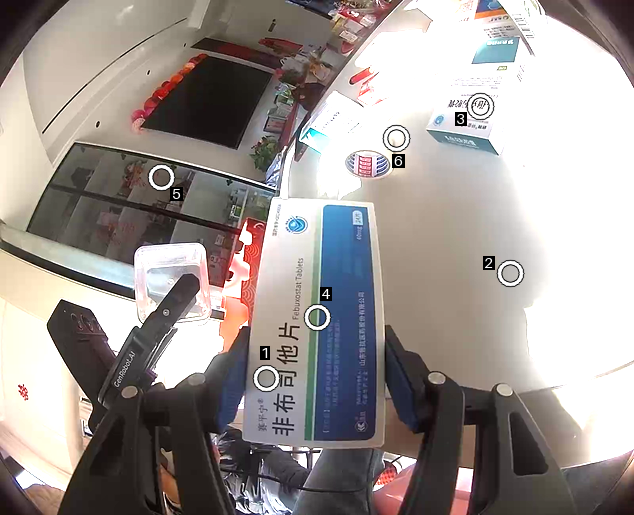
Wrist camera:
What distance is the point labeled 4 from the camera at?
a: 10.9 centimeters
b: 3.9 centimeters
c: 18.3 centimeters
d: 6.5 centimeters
a
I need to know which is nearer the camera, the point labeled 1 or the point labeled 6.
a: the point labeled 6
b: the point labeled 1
b
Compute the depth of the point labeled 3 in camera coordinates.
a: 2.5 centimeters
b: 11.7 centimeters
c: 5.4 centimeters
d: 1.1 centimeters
b
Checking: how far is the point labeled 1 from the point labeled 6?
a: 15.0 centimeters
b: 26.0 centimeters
b
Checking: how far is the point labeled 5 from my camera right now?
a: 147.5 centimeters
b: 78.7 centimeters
a
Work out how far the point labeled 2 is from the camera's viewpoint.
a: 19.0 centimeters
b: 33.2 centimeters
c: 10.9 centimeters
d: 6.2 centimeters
c
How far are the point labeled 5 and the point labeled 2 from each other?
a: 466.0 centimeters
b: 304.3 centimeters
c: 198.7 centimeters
c
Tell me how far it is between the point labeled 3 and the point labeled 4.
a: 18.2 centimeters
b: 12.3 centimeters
a
